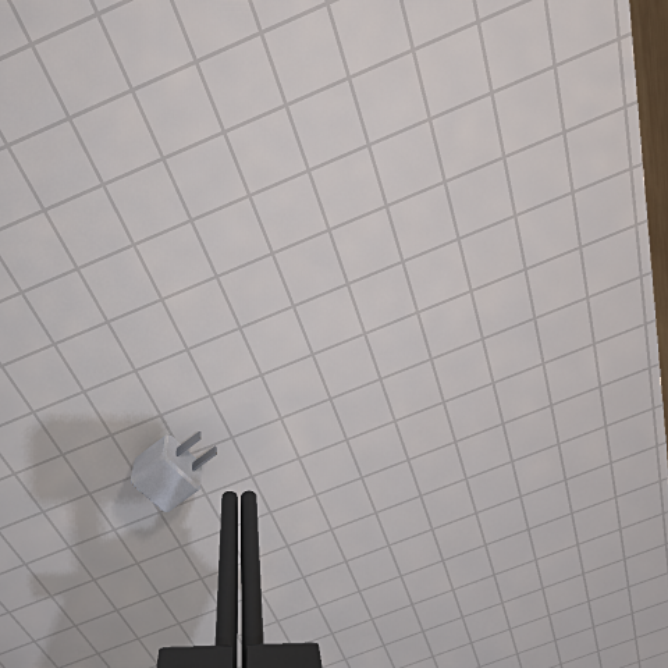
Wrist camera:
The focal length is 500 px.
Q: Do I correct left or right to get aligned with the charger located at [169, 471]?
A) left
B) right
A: A)
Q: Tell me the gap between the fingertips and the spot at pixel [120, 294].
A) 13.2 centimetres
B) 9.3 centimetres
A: A)
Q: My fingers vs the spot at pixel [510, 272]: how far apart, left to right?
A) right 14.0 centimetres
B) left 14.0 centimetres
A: A)
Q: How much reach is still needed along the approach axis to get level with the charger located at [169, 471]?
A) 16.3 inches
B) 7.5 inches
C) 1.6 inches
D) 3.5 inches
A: D)
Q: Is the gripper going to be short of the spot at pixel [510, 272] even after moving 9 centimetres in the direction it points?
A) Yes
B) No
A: A)
